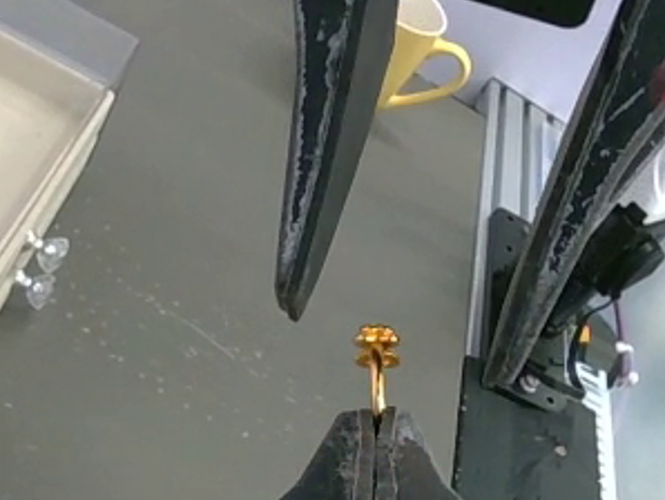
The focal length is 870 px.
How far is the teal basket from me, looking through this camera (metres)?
Not in the image.
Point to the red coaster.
Not in the image.
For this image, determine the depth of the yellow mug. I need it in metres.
0.674 metres.
